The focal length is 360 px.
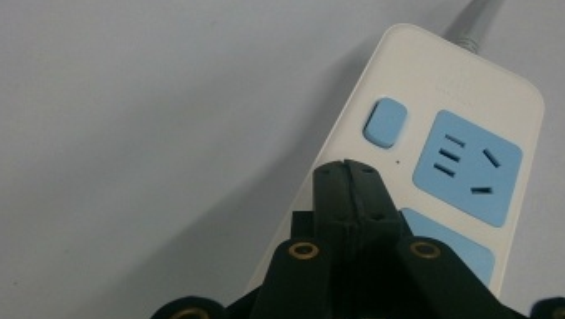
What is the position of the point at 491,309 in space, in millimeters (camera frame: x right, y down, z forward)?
(32, 23, 53)

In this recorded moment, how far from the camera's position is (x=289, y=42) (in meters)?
0.17

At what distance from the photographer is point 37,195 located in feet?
0.45

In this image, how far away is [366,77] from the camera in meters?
0.13

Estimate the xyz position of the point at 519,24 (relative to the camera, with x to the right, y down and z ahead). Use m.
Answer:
(0.130, -0.074, 0.190)

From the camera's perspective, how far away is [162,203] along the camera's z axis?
0.455ft

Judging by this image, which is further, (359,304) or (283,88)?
(283,88)

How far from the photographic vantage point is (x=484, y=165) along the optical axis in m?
0.12

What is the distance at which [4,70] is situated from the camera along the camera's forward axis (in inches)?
6.11

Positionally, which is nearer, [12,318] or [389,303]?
[389,303]

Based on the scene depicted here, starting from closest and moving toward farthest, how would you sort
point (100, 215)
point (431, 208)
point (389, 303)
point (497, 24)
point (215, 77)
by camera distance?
point (389, 303), point (431, 208), point (100, 215), point (215, 77), point (497, 24)

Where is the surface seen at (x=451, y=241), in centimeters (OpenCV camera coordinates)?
(5.3, 2.6, 11.0)

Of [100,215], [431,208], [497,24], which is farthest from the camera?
[497,24]

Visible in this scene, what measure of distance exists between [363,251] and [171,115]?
106 mm

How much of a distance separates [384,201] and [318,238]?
0.059ft

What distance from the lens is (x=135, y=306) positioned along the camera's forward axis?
0.12 m

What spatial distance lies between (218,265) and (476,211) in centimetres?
9.1

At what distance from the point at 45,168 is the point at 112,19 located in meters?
0.07

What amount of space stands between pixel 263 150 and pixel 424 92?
67 mm

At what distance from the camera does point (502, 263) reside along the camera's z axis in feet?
0.35

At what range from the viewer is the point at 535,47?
0.18 m

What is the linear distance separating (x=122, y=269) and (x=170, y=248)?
0.02 meters

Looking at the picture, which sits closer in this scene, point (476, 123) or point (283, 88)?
point (476, 123)
